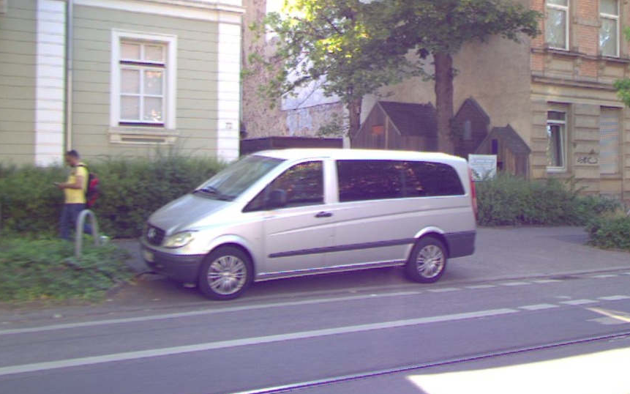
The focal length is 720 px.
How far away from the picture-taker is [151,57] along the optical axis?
52.5 ft

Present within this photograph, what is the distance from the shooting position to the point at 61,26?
14.8 meters

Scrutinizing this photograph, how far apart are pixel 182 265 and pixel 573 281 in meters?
5.38

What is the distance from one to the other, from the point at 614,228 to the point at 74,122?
11.5 m

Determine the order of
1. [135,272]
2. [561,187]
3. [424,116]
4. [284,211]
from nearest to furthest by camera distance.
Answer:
1. [284,211]
2. [135,272]
3. [561,187]
4. [424,116]

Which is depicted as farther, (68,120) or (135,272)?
(68,120)

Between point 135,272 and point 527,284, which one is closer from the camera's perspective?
point 527,284

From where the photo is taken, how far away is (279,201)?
31.7 feet

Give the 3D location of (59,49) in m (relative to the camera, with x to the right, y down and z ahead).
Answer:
(-5.15, -2.88, 14.81)

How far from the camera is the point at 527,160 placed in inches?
826

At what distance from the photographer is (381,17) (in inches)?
735

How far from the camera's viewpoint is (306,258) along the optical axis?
9.92 metres

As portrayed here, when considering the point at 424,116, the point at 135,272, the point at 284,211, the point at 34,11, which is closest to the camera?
the point at 284,211

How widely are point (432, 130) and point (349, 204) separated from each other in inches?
555

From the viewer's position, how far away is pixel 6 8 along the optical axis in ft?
46.3

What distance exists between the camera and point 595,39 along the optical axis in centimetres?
2228

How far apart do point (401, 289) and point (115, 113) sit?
877 centimetres

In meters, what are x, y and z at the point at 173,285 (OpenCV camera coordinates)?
(-1.84, 1.11, 9.62)

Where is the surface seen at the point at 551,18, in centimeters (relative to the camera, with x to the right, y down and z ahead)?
(732, -529, 2166)

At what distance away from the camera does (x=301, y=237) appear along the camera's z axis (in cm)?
980

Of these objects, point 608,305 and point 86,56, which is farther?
point 86,56

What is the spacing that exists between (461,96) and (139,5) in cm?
1146

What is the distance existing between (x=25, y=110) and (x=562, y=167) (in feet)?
49.8
